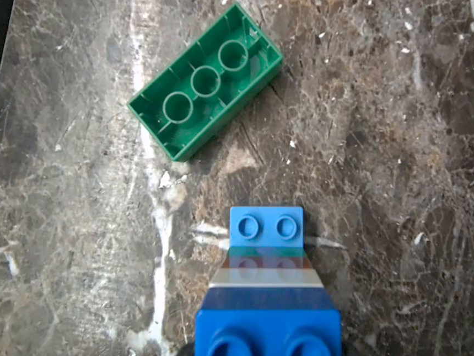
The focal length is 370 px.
Toward the blue lego brick @ [265, 355], the long green brick @ [210, 82] must move in the image in this vertical direction: down.
Against the long green brick @ [210, 82], in depth from the camera, the blue lego brick @ [265, 355] is closer.
